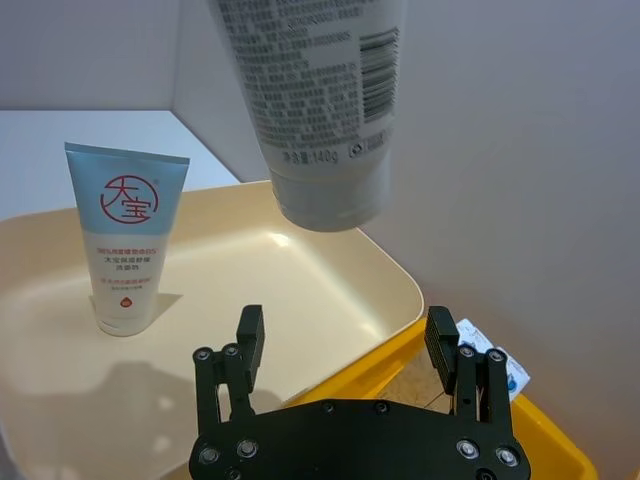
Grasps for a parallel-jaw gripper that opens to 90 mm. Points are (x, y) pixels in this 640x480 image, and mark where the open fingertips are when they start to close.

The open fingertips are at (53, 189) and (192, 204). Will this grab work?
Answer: Yes

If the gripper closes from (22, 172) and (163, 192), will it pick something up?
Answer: No

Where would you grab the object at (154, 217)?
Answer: [[55, 186], [190, 204]]

